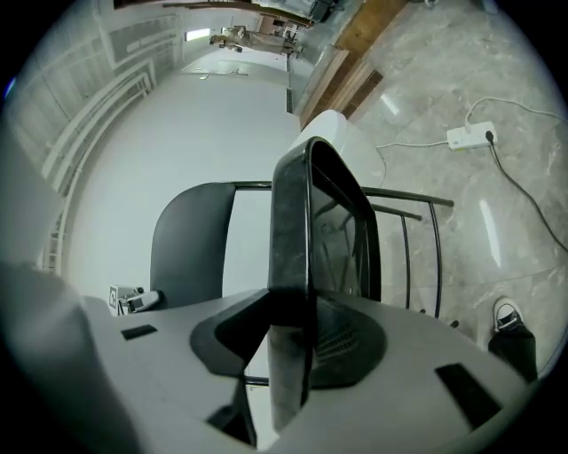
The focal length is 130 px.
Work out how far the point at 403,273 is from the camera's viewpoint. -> ~51.8 centimeters
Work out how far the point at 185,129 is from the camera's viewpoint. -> ~103.5 centimeters
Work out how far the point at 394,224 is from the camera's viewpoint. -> ~59.8 centimeters
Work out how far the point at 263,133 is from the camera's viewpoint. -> ~129.8 centimeters
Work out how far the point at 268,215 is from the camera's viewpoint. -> ~107.6 centimeters
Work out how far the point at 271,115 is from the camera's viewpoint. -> ~142.2 centimeters
